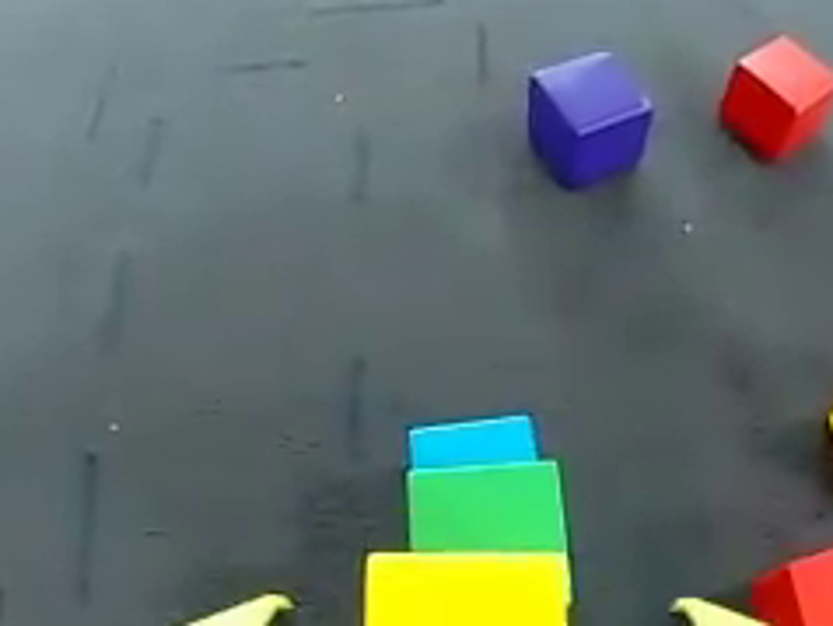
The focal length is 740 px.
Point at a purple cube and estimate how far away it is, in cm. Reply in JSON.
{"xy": [589, 106], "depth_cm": 23.1}
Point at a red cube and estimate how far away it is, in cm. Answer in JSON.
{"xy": [782, 92], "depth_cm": 23.6}
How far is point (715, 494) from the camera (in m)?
0.205
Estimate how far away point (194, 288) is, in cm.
23.6
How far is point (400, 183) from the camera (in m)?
0.254
